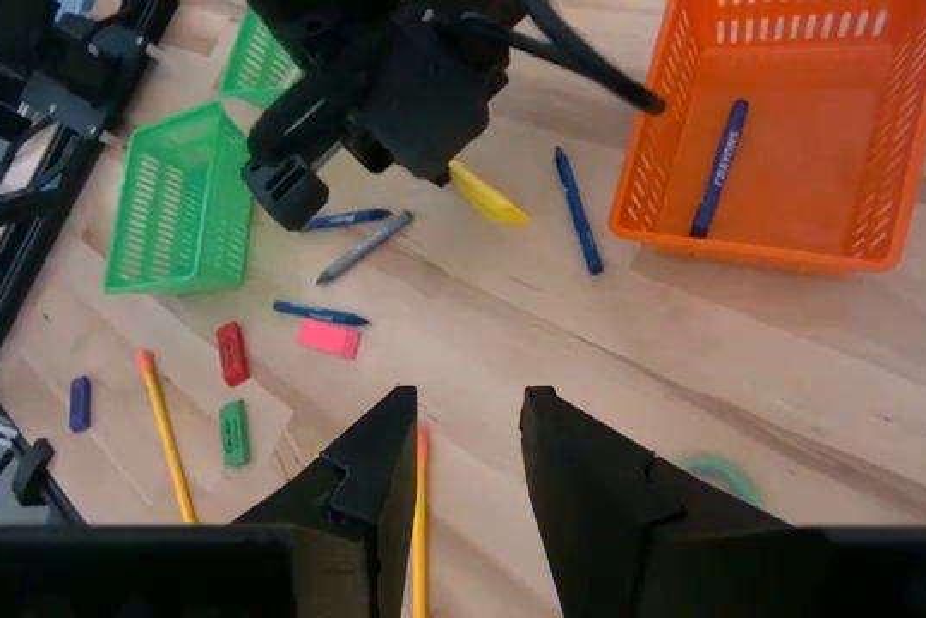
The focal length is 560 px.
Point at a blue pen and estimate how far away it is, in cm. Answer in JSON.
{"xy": [566, 174], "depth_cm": 34.3}
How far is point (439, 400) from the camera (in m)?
0.35
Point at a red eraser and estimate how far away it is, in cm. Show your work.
Location: (230, 335)
Opposite edges: (227, 324), (238, 383)
Apparent size = sqrt((238 - 227)**2 + (383 - 324)**2) = 60 px
Actual size ~ 5.0 cm
Distance = focal length * actual size / apparent size = 560 * 5.0 / 60 = 46.7 cm
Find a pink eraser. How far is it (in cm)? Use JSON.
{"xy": [330, 337], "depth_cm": 40.0}
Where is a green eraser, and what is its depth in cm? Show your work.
Location: (234, 418)
Opposite edges: (231, 404), (238, 466)
Apparent size = sqrt((238 - 231)**2 + (466 - 404)**2) = 62 px
Actual size ~ 4.7 cm
Distance = focal length * actual size / apparent size = 560 * 4.7 / 62 = 42.5 cm
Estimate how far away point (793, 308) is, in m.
0.27
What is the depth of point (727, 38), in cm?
30.8
